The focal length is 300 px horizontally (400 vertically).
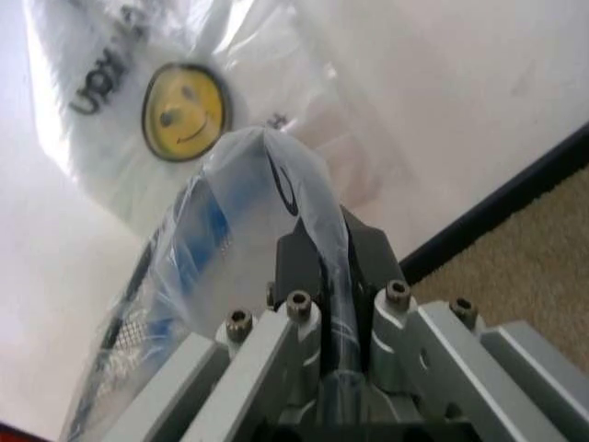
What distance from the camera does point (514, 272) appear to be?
431 millimetres

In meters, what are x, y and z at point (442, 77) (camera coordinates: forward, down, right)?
(0.364, -0.133, 0.185)

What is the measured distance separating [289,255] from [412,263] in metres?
0.446

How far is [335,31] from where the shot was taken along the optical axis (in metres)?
0.335

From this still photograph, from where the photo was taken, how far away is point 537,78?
371mm

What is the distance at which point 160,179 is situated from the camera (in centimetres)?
39.5

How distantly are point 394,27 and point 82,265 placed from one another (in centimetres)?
52.3

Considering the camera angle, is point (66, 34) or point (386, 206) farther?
point (386, 206)

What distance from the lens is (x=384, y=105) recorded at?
377 millimetres

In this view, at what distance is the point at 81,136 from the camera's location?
351 mm

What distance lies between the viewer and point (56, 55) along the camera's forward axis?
317mm

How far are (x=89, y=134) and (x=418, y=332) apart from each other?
399 mm

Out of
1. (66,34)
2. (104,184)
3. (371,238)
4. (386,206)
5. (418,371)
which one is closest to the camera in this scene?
(418,371)

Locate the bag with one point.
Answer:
(267,176)

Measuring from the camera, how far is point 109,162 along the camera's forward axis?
1.216 feet

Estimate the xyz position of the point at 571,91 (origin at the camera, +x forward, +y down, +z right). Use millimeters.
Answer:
(380, -125, 358)

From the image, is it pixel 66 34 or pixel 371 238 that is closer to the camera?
pixel 371 238

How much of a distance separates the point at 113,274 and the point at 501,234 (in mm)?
624
